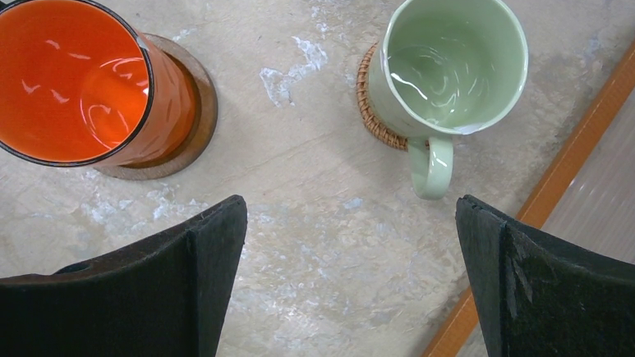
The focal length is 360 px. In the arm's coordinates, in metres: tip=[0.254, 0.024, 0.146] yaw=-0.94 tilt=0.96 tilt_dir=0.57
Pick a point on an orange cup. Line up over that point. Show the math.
Orange cup: at (98, 102)
Going straight down, the gripper lands at: (336, 194)
Offset right in the picture ≈ -0.172 m
Offset up in the picture ≈ 0.066 m
Picture right, in the arm's axes = (cos(yaw), sin(yaw)) = (cos(-0.94), sin(-0.94)) = (0.590, -0.808)
Picture up, in the arm's axes = (-sin(yaw), cos(yaw)) = (0.808, 0.590)
Move = offset right × picture right + offset up × picture up = -0.172 × (0.590, -0.808) + 0.066 × (0.808, 0.590) = (-0.048, 0.178) m
Goal = tip + move = (0.254, 0.024) + (-0.048, 0.178) = (0.206, 0.202) m
Distance to move = √((-0.048)² + 0.178²) = 0.184 m
Lined up to begin with (within 0.02 m)? 0.184 ≥ 0.02, so no
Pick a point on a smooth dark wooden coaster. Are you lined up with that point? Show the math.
Smooth dark wooden coaster: at (158, 168)
Going straight down, the gripper lands at: (336, 194)
Offset right in the picture ≈ -0.134 m
Offset up in the picture ≈ 0.020 m
Picture right, in the arm's axes = (cos(yaw), sin(yaw)) = (cos(-0.94), sin(-0.94)) = (0.590, -0.808)
Picture up, in the arm's axes = (-sin(yaw), cos(yaw)) = (0.808, 0.590)
Move = offset right × picture right + offset up × picture up = -0.134 × (0.590, -0.808) + 0.020 × (0.808, 0.590) = (-0.063, 0.120) m
Goal = tip + move = (0.254, 0.024) + (-0.063, 0.120) = (0.191, 0.144) m
Distance to move = √((-0.063)² + 0.120²) = 0.136 m
Lined up (within 0.02 m)? 0.136 ≥ 0.02, so no
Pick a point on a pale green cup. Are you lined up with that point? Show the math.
Pale green cup: at (448, 63)
Going straight down, the gripper lands at: (336, 194)
Offset right in the picture ≈ 0.087 m
Offset up in the picture ≈ 0.104 m
Picture right, in the arm's axes = (cos(yaw), sin(yaw)) = (cos(-0.94), sin(-0.94)) = (0.590, -0.808)
Picture up, in the arm's axes = (-sin(yaw), cos(yaw)) = (0.808, 0.590)
Move = offset right × picture right + offset up × picture up = 0.087 × (0.590, -0.808) + 0.104 × (0.808, 0.590) = (0.135, -0.009) m
Goal = tip + move = (0.254, 0.024) + (0.135, -0.009) = (0.389, 0.015) m
Distance to move = √(0.135² + (-0.009)²) = 0.135 m
Lined up (within 0.02 m)? 0.135 ≥ 0.02, so no
